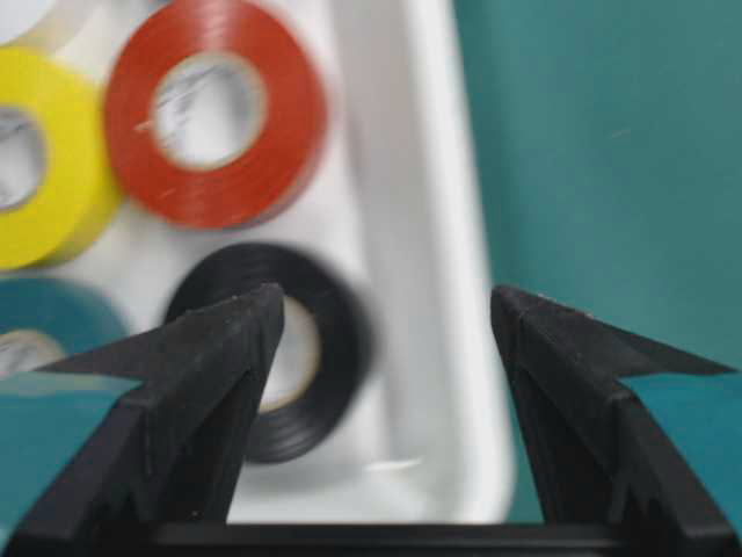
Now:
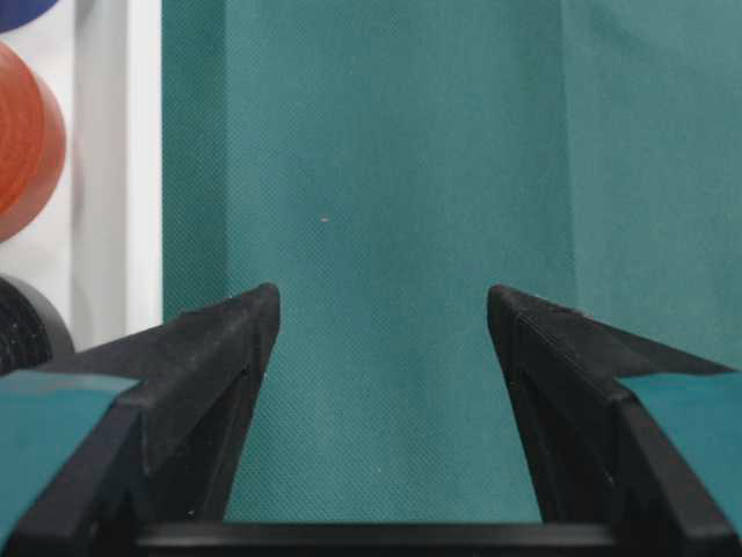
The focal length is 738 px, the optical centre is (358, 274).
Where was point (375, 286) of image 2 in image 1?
[684, 199]
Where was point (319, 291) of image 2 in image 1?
[622, 214]
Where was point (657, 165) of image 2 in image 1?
out of view
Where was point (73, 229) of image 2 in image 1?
[350, 187]
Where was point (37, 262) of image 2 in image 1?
[321, 227]
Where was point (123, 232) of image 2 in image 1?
[420, 186]
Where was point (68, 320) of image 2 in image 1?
[362, 281]
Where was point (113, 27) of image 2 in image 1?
out of view
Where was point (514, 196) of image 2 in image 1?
out of view
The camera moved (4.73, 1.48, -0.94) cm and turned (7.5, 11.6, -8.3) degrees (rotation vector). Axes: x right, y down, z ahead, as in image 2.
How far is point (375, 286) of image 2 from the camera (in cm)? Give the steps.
In image 1: (684, 199)
Lens distortion: small
With the camera's turn undone = (684, 199) rotated by (-7.5, -11.6, 8.3) degrees = (518, 332)
Parallax in x = 518 − 375 = 143 px
Pixels from centre = 518 − 358 = 160 px
Depth = (focal length × move right − pixels from centre × move ahead) / parallax = (738 × 4.73 − 160 × (-0.94)) / 143 = (3490.74 − (-150.4)) / 143 = 3641.14 / 143 = 25.5 cm
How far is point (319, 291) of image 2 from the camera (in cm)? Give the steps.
In image 1: (622, 214)
Lens distortion: small
With the camera's turn undone = (622, 214) rotated by (-7.5, -11.6, 8.3) degrees = (462, 338)
Parallax in x = 462 − 319 = 143 px
Pixels from centre = 462 − 358 = 104 px
Depth = (focal length × move right − pixels from centre × move ahead) / parallax = (738 × 4.73 − 104 × (-0.94)) / 143 = (3490.74 − (-97.76)) / 143 = 3588.5 / 143 = 25.1 cm
